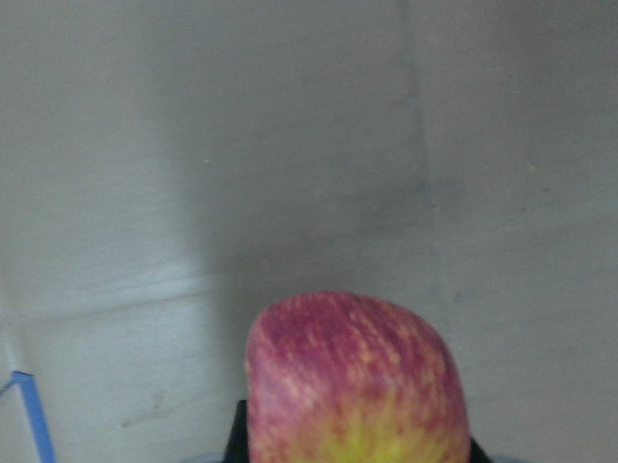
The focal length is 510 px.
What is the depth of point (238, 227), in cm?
21.2
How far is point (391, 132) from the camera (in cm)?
20.7
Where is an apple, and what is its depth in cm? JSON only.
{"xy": [359, 434], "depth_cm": 10.7}
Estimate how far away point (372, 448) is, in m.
0.108
